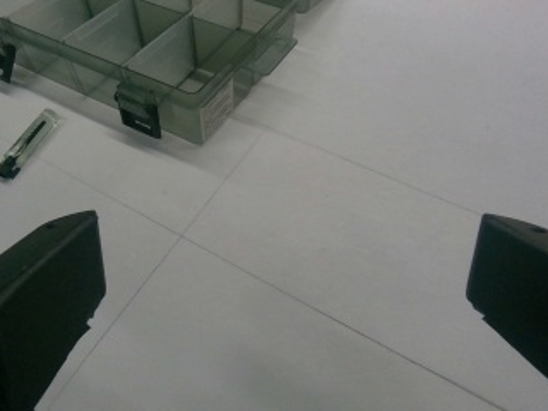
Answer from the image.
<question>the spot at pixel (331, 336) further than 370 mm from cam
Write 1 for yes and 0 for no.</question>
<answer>0</answer>
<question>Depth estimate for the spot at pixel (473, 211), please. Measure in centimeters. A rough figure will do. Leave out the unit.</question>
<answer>21</answer>
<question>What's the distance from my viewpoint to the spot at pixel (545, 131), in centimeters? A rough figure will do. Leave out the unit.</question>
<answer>25</answer>
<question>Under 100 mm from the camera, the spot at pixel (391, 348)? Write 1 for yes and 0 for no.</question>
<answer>0</answer>
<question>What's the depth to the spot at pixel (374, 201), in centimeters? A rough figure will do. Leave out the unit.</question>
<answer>21</answer>
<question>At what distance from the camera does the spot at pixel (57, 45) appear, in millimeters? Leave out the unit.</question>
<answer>210</answer>
